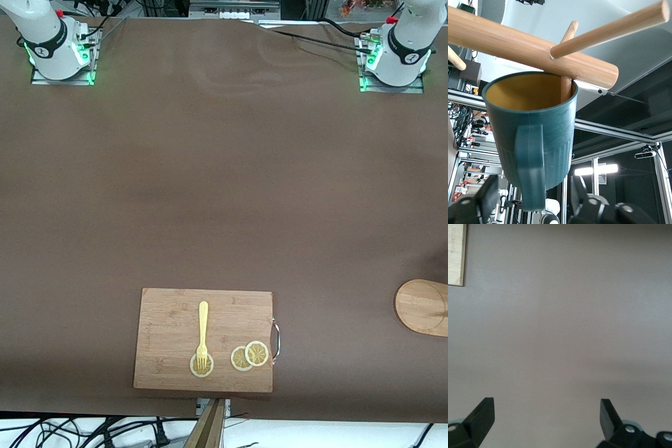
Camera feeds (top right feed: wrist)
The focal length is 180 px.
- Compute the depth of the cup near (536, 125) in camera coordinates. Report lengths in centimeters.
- About 12.7 cm.
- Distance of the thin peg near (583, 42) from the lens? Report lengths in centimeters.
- About 12.9 cm.
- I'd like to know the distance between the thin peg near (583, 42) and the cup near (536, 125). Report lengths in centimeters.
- About 6.7 cm.
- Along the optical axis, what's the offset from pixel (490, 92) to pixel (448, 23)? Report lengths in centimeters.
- About -3.6 cm.
